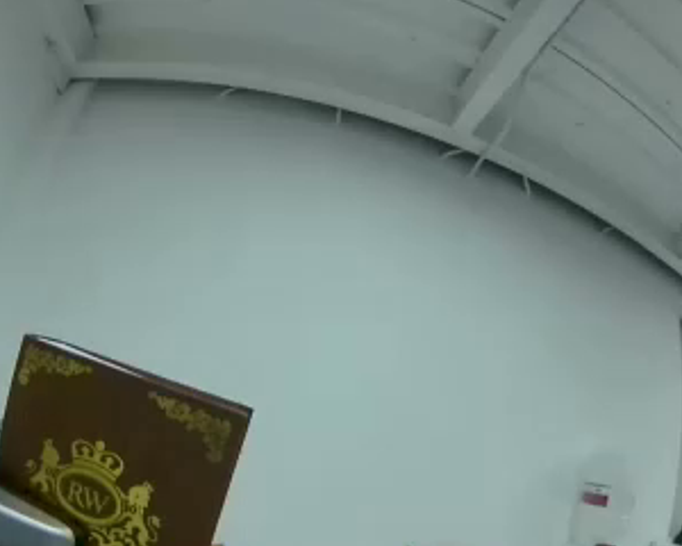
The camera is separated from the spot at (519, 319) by 154 centimeters.
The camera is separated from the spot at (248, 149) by 153 centimeters.
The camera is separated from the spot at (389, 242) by 151 centimeters.
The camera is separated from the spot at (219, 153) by 149 centimeters.
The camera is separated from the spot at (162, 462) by 14 centimeters.
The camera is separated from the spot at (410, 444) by 120 centimeters.
